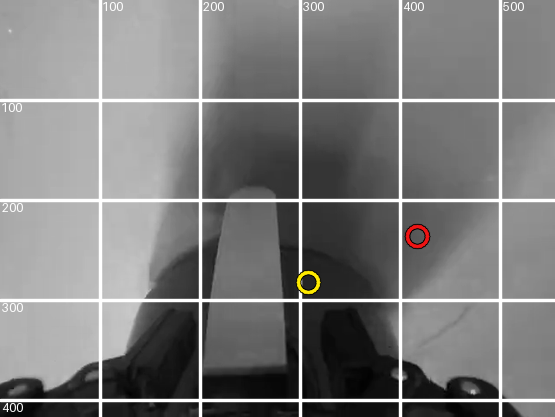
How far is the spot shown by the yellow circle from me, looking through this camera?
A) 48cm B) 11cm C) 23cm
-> C
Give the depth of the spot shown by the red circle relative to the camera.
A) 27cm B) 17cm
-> A
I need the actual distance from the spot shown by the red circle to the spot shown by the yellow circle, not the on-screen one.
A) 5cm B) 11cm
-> B
